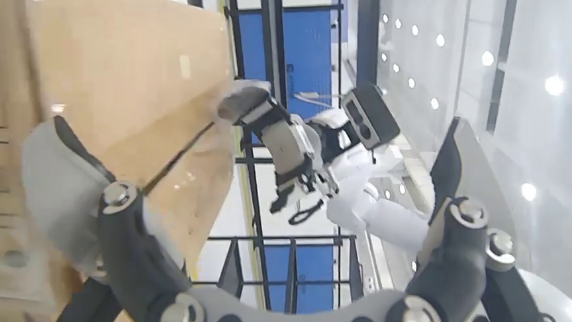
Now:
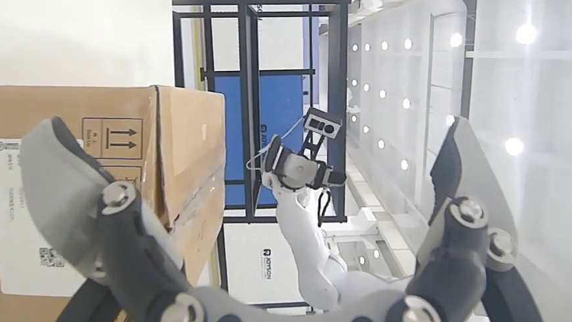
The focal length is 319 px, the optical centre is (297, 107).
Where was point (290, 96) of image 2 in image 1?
[317, 33]
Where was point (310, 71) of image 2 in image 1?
[339, 7]
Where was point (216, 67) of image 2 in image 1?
[239, 6]
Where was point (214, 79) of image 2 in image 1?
[238, 19]
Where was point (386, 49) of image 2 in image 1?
out of view
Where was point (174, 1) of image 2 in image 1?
out of view
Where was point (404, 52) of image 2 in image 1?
out of view
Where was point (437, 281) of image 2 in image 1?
on the gripper
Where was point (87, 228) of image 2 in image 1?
on the gripper
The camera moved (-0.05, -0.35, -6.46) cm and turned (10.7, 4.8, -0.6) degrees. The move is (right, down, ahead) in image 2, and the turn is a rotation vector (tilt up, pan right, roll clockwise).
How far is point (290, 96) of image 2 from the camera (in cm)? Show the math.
In image 1: (317, 33)
Lens distortion: small
Corrected for the turn = (317, 33) rotated by (-10.7, -4.8, 0.6) degrees = (290, 94)
Shift in y = 94 − 96 = -2 px, too small to triangulate
Depth by eye ≈ 323.6 cm
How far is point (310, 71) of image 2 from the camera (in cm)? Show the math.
In image 1: (339, 7)
Lens distortion: small
Corrected for the turn = (339, 7) rotated by (-10.7, -4.8, 0.6) degrees = (312, 70)
Shift in x = 312 − 310 = 2 px, too small to triangulate
Depth by eye ≈ 321.4 cm
